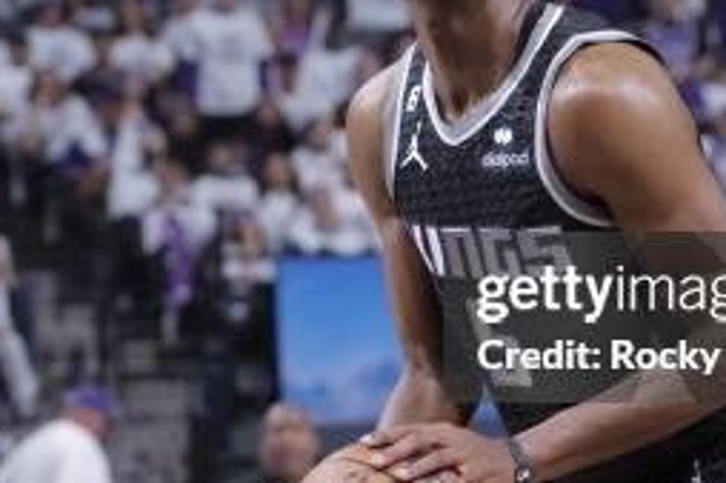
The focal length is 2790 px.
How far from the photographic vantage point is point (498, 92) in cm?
525

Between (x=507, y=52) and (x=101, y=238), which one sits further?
(x=101, y=238)

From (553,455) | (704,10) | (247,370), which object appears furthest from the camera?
(704,10)

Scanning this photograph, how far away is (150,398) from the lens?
1453 centimetres

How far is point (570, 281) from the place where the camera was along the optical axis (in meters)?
5.22

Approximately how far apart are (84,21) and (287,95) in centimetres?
134

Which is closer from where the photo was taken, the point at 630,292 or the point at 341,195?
the point at 630,292

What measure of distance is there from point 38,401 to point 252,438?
1206 mm

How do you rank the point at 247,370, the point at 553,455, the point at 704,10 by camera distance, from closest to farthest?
the point at 553,455 → the point at 247,370 → the point at 704,10

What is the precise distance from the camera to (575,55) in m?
5.17

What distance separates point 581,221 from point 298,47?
11215mm

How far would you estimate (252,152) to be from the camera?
51.2ft

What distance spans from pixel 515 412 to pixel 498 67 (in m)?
0.68

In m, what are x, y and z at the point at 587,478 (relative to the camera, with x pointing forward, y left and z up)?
(5.27, -0.42, -0.44)

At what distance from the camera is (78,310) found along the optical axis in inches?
595

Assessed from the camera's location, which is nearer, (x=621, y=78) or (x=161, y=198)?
(x=621, y=78)

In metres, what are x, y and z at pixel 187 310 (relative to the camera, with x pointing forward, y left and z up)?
(14.74, 0.93, -0.36)

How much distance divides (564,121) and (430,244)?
46 cm

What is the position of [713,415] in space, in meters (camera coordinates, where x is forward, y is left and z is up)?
(5.21, -0.65, -0.32)

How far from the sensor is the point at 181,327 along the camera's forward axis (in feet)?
48.5

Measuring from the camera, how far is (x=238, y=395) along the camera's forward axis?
13.9 m

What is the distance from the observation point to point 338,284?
43.1ft

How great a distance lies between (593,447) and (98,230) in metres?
10.4
